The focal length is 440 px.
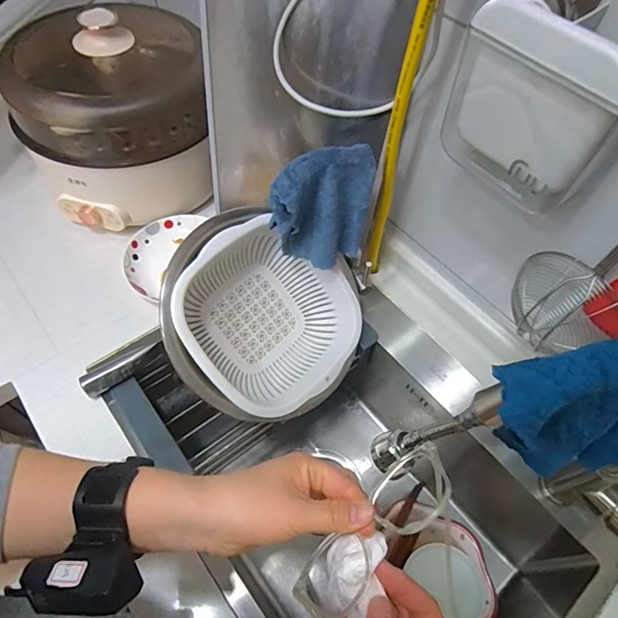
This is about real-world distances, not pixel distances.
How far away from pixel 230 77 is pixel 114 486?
0.524 meters

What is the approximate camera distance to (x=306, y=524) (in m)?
0.285

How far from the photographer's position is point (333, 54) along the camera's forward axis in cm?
54.4

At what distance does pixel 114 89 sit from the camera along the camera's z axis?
64.8cm

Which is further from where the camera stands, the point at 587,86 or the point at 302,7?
the point at 302,7

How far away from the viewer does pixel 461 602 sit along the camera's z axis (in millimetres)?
600

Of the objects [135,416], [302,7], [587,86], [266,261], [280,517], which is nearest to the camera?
[280,517]

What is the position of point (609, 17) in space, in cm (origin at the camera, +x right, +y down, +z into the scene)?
(24.4, -23.6, 36.5)

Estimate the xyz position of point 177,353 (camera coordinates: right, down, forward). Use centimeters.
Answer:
(-17.2, 5.8, 57.3)

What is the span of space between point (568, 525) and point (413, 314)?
355 millimetres

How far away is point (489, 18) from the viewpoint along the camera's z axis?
1.209 ft

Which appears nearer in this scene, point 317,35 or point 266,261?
point 317,35

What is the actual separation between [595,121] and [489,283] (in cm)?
38.4

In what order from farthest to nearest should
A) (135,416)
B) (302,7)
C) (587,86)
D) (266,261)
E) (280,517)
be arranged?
(266,261), (135,416), (302,7), (587,86), (280,517)

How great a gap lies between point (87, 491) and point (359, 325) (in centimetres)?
44.1

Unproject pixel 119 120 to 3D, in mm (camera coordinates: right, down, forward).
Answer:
(-267, -266, 628)

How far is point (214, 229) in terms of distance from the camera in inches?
22.98

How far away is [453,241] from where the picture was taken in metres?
0.698

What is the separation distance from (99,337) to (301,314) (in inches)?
12.18

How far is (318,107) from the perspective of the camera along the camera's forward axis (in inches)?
22.58

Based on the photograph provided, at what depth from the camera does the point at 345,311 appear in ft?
2.247

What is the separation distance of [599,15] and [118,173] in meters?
0.612

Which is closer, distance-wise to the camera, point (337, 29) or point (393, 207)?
point (337, 29)
